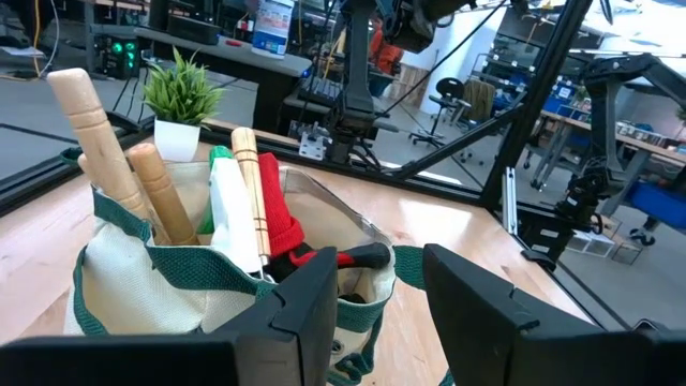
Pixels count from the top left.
Query: How far would the fingers have to move in a straight line to touch the wooden tool handle at (243, 145)? No need to be exact.
Result: approx. 16 centimeters
Query: How far forward until the jaws are level with the bag at (151, 290)? No need to be exact.
Result: approx. 5 centimeters
Query: Left/right offset of the bag at (151, 290) with respect to the end effector? No need to be exact.
Result: left by 11 centimeters
Query: What's the tool-frame vertical offset between the gripper's line and the bag at (151, 290)? No need to be exact.
Result: down by 5 centimeters
